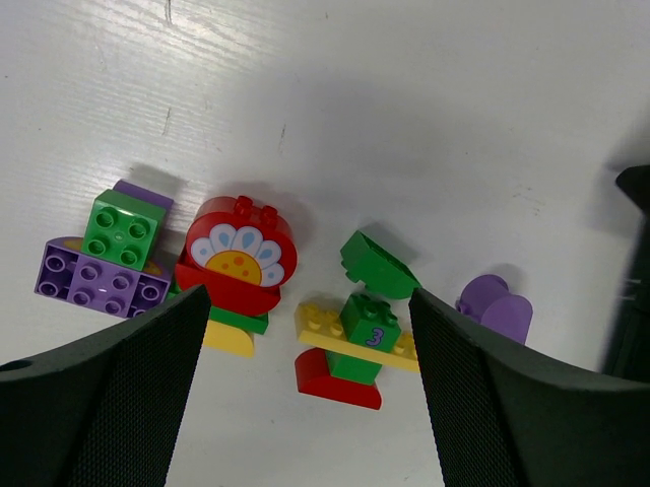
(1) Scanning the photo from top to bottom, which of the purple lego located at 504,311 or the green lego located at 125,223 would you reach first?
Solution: The green lego.
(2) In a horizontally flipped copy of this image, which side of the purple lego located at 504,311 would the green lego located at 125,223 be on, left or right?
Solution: Right.
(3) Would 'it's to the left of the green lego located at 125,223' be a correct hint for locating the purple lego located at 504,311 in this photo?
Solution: No.
